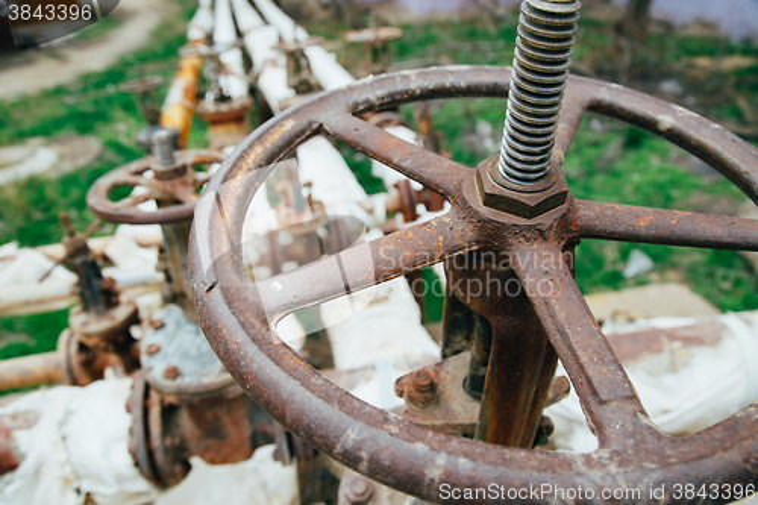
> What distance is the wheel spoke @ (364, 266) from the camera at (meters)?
roughly 0.449m
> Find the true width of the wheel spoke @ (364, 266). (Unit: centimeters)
roughly 3.0cm
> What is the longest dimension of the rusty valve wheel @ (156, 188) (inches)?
roughly 6.6in
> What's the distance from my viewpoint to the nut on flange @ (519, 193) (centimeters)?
roughly 45.2cm
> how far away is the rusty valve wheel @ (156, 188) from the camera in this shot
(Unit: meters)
roughly 0.805m
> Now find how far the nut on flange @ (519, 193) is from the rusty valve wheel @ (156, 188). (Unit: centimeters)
roughly 50.2cm
